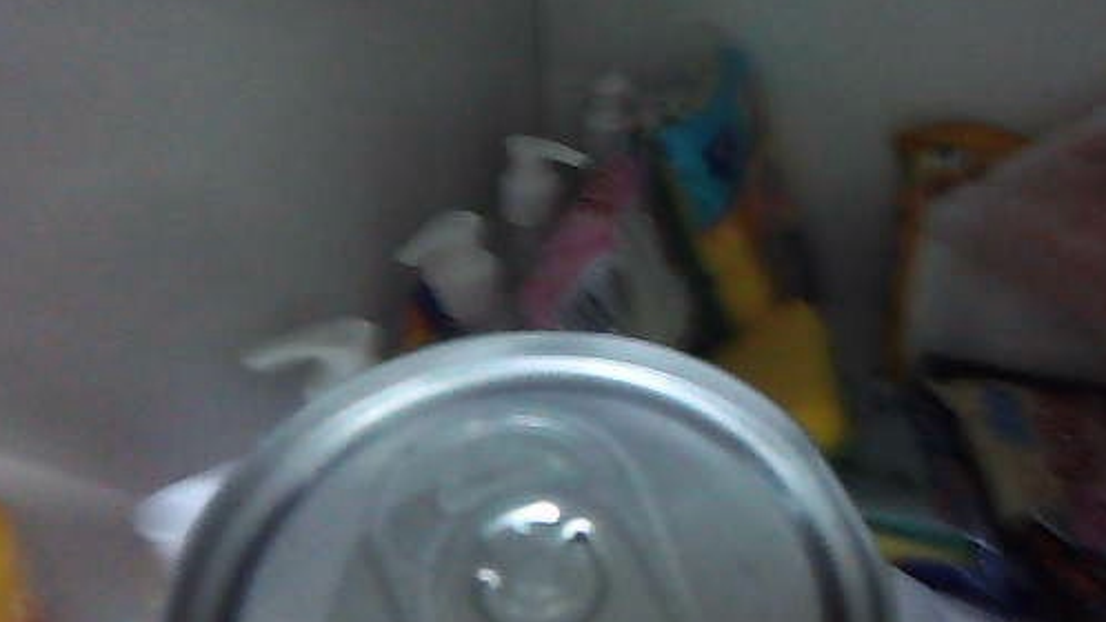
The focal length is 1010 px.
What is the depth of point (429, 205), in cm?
51.3
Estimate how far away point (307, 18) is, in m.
0.394
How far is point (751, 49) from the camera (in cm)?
62.4
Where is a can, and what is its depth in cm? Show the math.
Position in the image: (529, 552)
Endpoints: (185, 553), (876, 553)
Size in the image = 876 − 185 = 691 px
Physical size ≈ 5.7 cm
Depth = focal length × physical size / size in the image = 1010 × 5.7 / 691 = 8.3 cm
